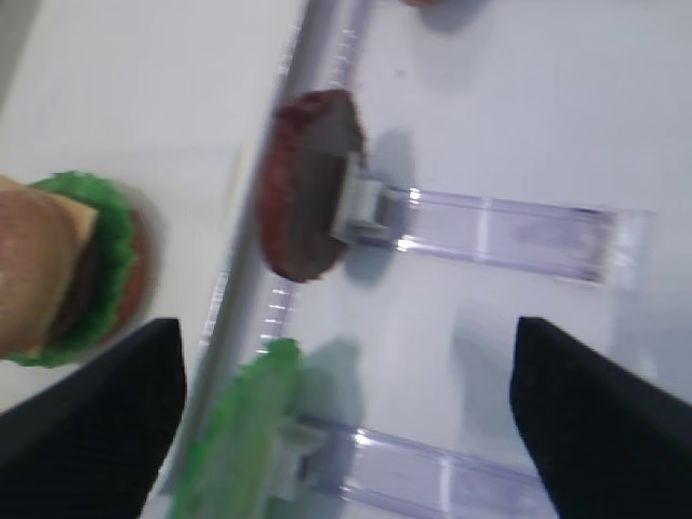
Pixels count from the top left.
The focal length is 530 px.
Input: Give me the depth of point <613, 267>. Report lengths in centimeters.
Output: I'd estimate 24.3 centimeters.
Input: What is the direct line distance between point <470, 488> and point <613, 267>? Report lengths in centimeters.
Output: My estimate is 12.1 centimeters.
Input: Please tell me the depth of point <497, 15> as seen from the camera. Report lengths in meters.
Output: Looks like 0.281 meters.
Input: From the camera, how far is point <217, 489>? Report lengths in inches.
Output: 7.9 inches from the camera.
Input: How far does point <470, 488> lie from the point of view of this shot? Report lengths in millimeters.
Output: About 248 millimeters from the camera.
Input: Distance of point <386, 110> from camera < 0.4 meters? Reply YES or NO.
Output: YES
